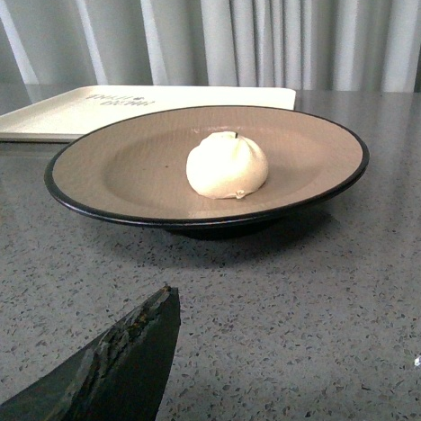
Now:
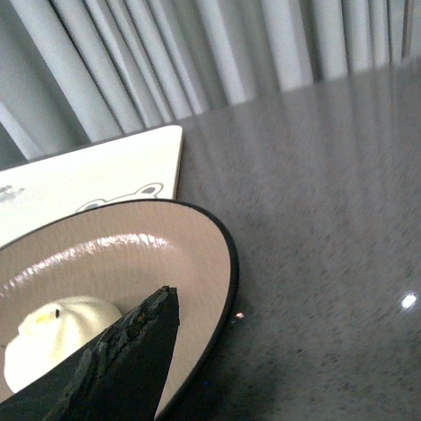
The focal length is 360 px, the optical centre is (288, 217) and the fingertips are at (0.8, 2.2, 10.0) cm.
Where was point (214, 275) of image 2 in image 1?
[345, 154]
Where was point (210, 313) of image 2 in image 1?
[343, 172]
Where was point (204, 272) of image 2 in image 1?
[335, 152]
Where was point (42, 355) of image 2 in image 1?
[224, 157]
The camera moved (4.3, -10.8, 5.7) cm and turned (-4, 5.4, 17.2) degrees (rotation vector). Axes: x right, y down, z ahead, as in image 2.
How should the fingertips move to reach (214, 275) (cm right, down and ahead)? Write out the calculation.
Same point in image 1: (345, 154)
Lens distortion: small
With the camera's turn undone = (345, 154) rotated by (4, -5.4, -17.2) degrees = (287, 120)
Shift in y = 120 - 275 = -155 px
Pixels from centre = 120 - 217 = -97 px
Depth = (focal length · move down - pixels from centre · move ahead) / shift = (360 · (-10.8) - (-97) · 5.7) / (-155) = (-3888 - (-552.9)) / (-155) = -3335.1 / (-155) = 21.5 cm
Right of the camera = (x - centre x) · depth / focal length = (214 - 288) · 21.5 / 360 = -4.4 cm
Down from the camera = (y - centre y) · depth / focal length = (275 - 217) · 21.5 / 360 = 3.5 cm
Offset = (right, down, depth) - fingertips = (-4.4, 3.5, 21.5) - (0.8, 2.2, 10.0) = (-5.2, 1.3, 11.5) cm
Between the fingers? no
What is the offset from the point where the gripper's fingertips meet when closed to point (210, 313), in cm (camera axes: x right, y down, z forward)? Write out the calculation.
Same point in image 1: (343, 172)
Lens distortion: small
With the camera's turn undone = (343, 172) rotated by (4, -5.4, -17.2) degrees = (290, 138)
Shift in y = 138 - 313 = -175 px
Pixels from centre = 138 - 217 = -79 px
Depth = (focal length · move down - pixels from centre · move ahead) / shift = (360 · (-10.8) - (-79) · 5.7) / (-175) = (-3888 - (-450.3)) / (-175) = -3437.7 / (-175) = 19.6 cm
Right of the camera = (x - centre x) · depth / focal length = (210 - 288) · 19.6 / 360 = -4.2 cm
Down from the camera = (y - centre y) · depth / focal length = (313 - 217) · 19.6 / 360 = 5.2 cm
Offset = (right, down, depth) - fingertips = (-4.2, 5.2, 19.6) - (0.8, 2.2, 10.0) = (-5.0, 3.0, 9.6) cm
Between the fingers? no
